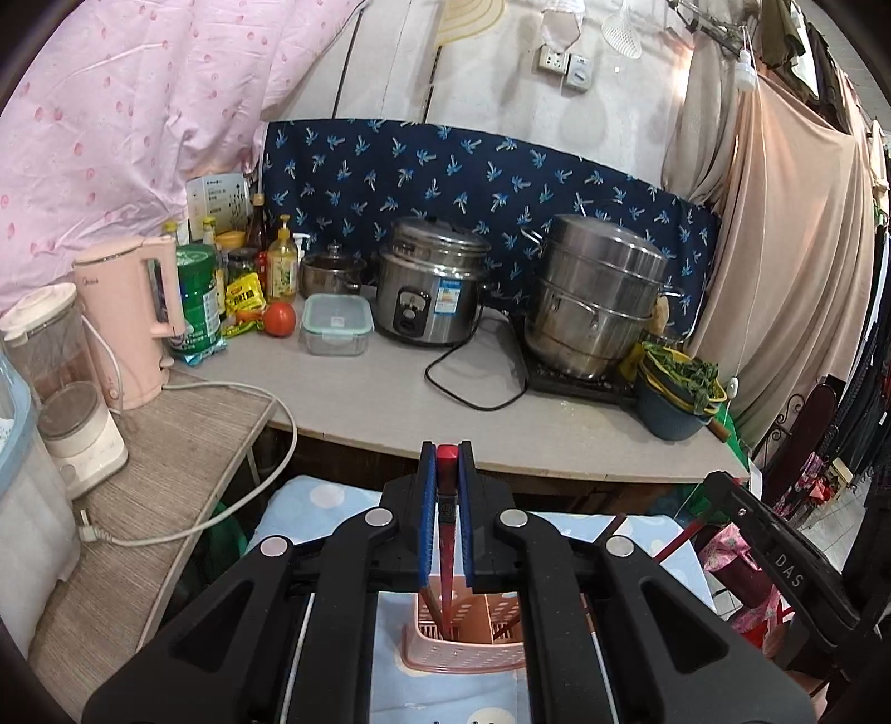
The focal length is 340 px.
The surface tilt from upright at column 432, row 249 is 5°.
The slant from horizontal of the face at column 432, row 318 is 88°.
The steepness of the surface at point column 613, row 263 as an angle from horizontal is 88°.
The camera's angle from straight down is 60°.
